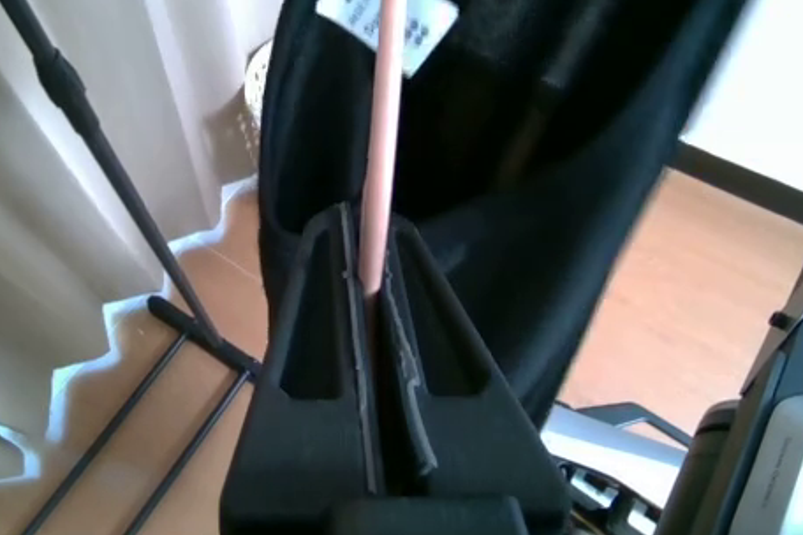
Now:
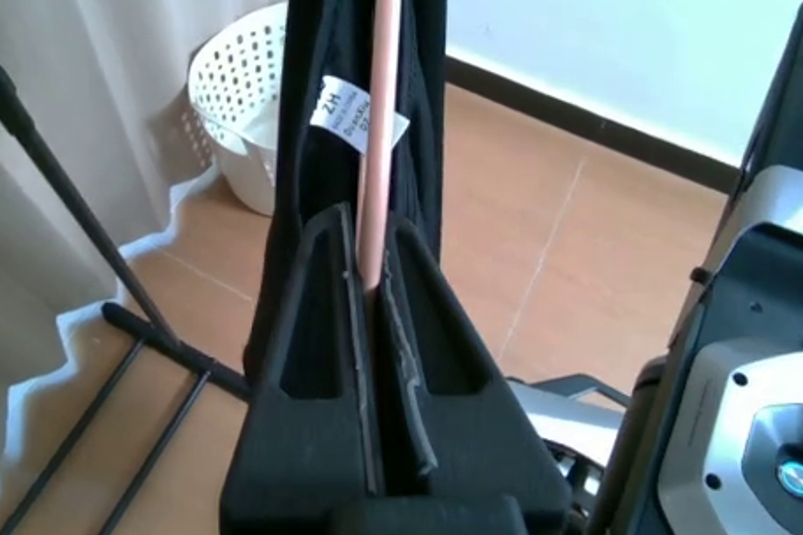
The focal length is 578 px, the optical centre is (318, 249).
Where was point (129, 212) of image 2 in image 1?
[181, 208]
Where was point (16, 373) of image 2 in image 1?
[62, 358]
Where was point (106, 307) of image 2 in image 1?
[152, 300]
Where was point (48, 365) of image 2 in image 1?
[92, 352]
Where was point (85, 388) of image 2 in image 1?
[127, 377]
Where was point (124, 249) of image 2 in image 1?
[173, 244]
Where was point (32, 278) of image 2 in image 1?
[84, 268]
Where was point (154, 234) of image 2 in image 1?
[203, 232]
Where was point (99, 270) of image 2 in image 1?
[148, 264]
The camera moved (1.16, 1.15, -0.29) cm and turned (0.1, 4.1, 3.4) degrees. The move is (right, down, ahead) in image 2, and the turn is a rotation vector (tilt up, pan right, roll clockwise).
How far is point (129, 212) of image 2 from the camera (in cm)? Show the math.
Match in image 1: (181, 208)
Lens distortion: small
Corrected for the turn = (181, 208) rotated by (-0.1, -4.1, -3.4) degrees = (134, 218)
Parallax in y = 218 − 212 = 6 px, too small to triangulate
Estimated depth ≈ 120.7 cm
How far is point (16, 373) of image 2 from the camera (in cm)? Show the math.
Match in image 1: (62, 358)
Lens distortion: small
Corrected for the turn = (62, 358) rotated by (-0.1, -4.1, -3.4) degrees = (18, 380)
Parallax in y = 380 − 373 = 7 px, too small to triangulate
Estimated depth ≈ 112.9 cm
